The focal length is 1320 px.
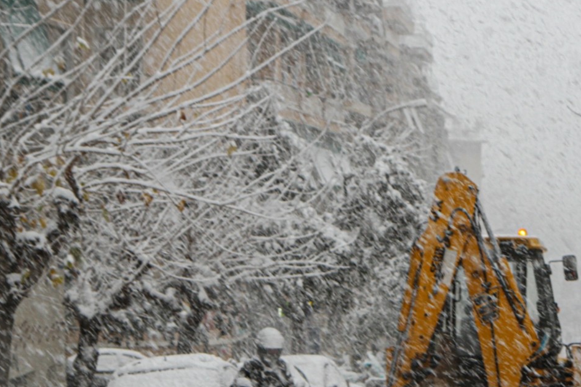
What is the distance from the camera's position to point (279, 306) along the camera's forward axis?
33162 millimetres

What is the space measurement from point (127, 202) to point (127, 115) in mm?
4798

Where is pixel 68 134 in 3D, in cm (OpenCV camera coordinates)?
(-265, -70, 1600)

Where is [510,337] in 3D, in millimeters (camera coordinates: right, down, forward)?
(2501, 1634, 14834)

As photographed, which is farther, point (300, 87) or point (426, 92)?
point (426, 92)

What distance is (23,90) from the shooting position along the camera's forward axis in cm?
1897

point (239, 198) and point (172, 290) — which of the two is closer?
point (239, 198)

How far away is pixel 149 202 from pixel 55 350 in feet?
35.7

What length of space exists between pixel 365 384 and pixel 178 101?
20.5 m

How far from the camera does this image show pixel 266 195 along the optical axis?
2896 cm

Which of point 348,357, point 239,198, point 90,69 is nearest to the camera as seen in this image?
point 239,198

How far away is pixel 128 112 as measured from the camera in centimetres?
1568

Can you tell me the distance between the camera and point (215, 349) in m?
34.9

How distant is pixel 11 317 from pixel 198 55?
4.31 metres

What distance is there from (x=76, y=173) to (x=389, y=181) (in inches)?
660

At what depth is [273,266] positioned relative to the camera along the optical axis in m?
26.8

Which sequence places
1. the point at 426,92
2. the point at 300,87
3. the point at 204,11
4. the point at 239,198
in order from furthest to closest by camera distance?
the point at 426,92, the point at 300,87, the point at 239,198, the point at 204,11

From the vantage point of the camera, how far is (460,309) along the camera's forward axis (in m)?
15.8

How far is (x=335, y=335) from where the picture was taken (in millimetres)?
35965

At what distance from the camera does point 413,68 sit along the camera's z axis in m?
75.0

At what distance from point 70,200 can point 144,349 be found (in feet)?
58.6

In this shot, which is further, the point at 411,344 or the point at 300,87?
the point at 300,87

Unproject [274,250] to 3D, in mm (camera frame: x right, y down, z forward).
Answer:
(-333, 1205, 28080)
